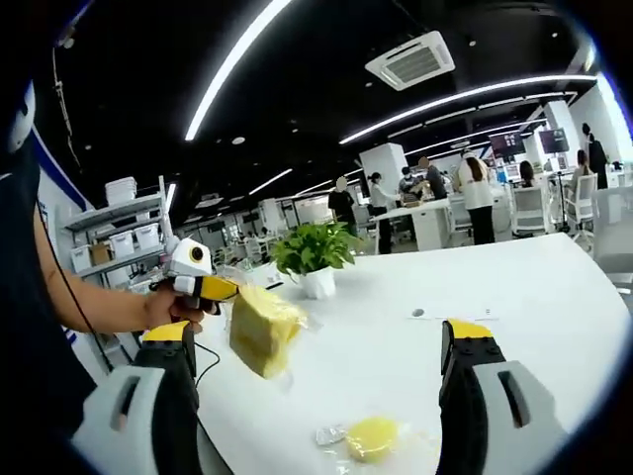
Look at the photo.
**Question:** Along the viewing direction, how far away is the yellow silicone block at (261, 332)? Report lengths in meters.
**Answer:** 0.17 m

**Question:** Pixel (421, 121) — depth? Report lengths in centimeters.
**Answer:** 410 cm

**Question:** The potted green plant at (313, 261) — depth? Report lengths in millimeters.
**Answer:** 808 mm

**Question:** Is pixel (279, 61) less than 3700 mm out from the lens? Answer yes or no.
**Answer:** Yes

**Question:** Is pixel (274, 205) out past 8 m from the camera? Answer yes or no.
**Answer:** No

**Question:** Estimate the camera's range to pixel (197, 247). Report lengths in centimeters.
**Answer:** 30 cm

